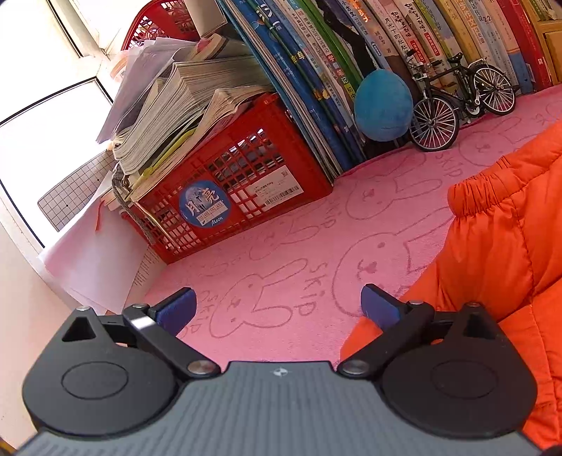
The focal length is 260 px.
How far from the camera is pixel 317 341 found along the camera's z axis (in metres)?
0.149

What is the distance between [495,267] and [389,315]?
0.052 metres

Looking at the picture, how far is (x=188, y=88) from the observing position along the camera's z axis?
224mm

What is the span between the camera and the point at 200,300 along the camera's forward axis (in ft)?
0.931

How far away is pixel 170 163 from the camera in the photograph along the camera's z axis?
0.850ft

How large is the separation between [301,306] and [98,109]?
2.135 feet

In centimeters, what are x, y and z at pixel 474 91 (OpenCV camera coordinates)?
(21.9, -15.3, 20.5)

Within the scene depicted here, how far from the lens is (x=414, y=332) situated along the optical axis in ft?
0.244

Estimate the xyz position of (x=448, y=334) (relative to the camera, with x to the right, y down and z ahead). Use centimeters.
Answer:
(5.4, 3.4, 6.6)

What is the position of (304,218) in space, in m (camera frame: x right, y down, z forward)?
(0.027, -0.010, 0.296)

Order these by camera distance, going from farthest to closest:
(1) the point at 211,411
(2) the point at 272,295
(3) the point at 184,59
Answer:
(3) the point at 184,59 > (2) the point at 272,295 > (1) the point at 211,411

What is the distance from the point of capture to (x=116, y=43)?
1.496 ft

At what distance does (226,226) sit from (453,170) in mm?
315

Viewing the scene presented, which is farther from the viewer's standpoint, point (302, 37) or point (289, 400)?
point (302, 37)

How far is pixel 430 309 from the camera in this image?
0.087m

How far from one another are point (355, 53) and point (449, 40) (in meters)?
0.138

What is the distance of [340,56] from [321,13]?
59 mm

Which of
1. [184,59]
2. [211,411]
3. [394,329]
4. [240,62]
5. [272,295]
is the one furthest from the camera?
[240,62]

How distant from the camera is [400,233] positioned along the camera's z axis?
0.596 ft

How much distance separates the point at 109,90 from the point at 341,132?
23.72 inches

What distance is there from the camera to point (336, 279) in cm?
18.6

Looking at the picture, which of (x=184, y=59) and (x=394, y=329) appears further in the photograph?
(x=184, y=59)

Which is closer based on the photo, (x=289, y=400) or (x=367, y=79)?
(x=289, y=400)
